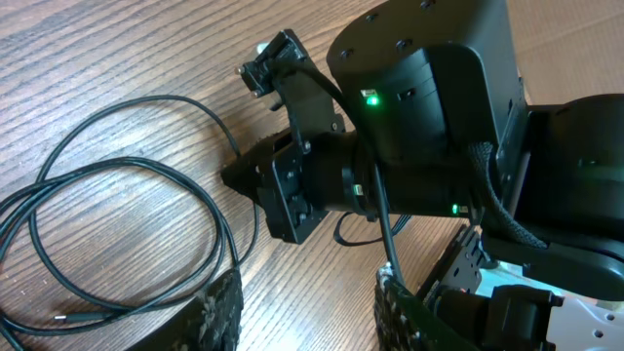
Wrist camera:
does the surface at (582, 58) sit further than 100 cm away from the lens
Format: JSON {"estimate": false}
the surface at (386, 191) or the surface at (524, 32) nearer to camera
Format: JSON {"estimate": "surface at (386, 191)"}
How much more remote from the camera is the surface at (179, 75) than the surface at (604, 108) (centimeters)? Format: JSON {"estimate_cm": 16.0}
